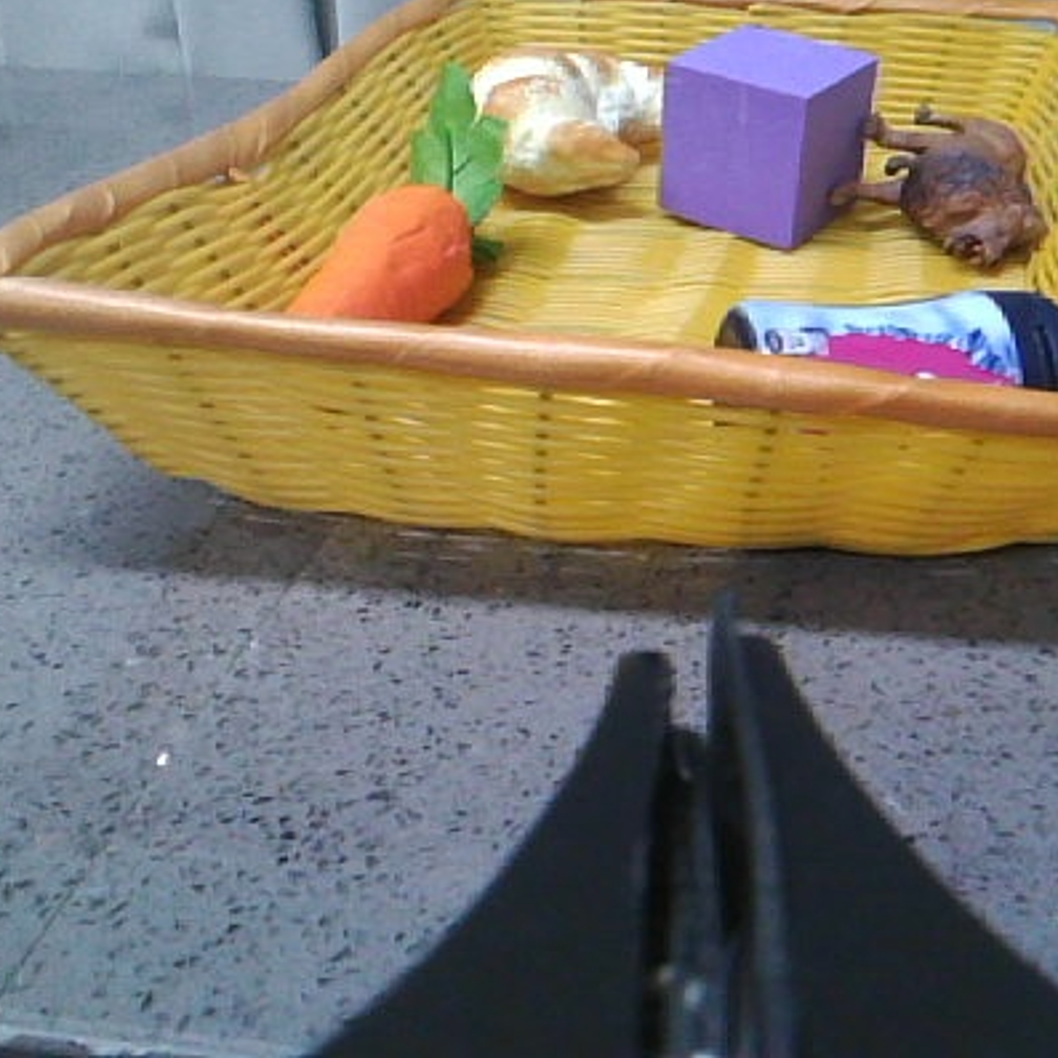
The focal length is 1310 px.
From the camera's view, which way should the toy carrot be slid if it is meant to get closer to the purple block seen at 766,105 sideways: left or right?
Answer:
Right.
If the image centre were the origin and the x-axis pointed right, would the purple block seen at 766,105's x value be negative or positive?
Answer:
Positive.
Were the photo printed and hung upside down on a wall, which of the toy carrot or the purple block seen at 766,105 would be seen nearer the ceiling?
Answer:
The toy carrot.
If the picture were flipped upside down, would the purple block seen at 766,105 be below the toy carrot?
Answer:
Yes.
